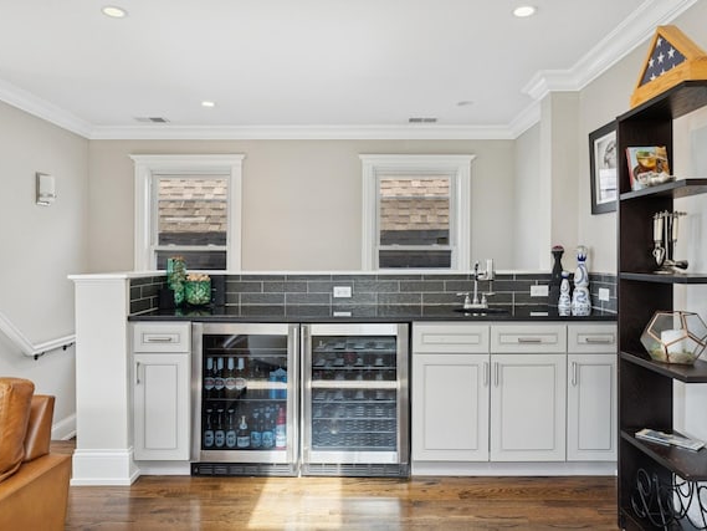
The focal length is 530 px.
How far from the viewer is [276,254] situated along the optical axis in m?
5.13

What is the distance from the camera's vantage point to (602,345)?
3.09 metres

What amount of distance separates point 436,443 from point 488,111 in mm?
2823

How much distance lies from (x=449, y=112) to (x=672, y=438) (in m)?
3.10

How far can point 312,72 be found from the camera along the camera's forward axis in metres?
3.56

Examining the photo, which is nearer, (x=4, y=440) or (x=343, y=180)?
(x=4, y=440)

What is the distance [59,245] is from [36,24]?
220cm

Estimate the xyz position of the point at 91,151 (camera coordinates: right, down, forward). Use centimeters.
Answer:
(-252, -110, 508)

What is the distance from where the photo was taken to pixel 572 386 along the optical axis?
10.1 ft

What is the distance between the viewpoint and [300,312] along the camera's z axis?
337cm

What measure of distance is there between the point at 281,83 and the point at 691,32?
246cm

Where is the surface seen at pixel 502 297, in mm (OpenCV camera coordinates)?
(1037, 225, 3710)

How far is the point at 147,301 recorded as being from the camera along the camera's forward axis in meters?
3.38

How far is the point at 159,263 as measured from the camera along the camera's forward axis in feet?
17.3

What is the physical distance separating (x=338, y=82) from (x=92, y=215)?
2.87m

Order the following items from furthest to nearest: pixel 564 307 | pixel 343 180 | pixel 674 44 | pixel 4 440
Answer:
pixel 343 180 → pixel 564 307 → pixel 674 44 → pixel 4 440

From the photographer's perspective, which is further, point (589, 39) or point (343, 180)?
point (343, 180)

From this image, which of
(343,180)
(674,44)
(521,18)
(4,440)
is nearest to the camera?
(4,440)

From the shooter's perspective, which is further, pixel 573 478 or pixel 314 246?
pixel 314 246

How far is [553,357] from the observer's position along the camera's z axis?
3.08 m

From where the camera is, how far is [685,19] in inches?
99.4

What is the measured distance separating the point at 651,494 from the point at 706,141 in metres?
1.59

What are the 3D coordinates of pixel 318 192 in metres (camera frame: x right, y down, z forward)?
(-0.34, -0.71, 5.14)
